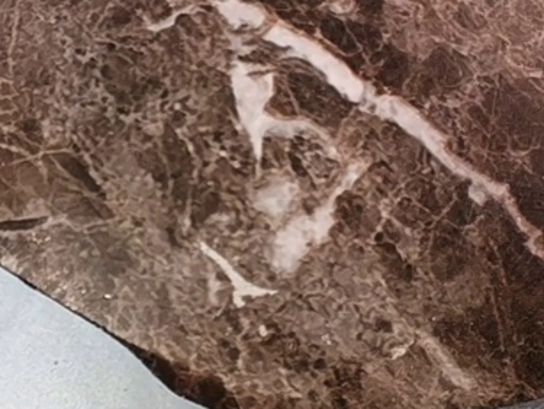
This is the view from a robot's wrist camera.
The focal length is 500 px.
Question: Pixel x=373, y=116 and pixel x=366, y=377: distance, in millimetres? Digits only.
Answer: 53

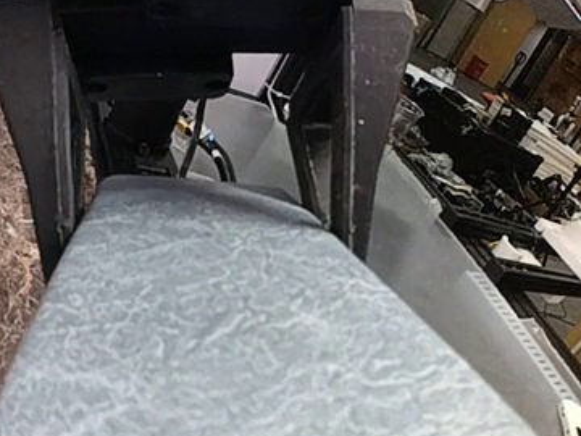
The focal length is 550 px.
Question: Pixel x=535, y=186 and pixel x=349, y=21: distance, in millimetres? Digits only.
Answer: 3932

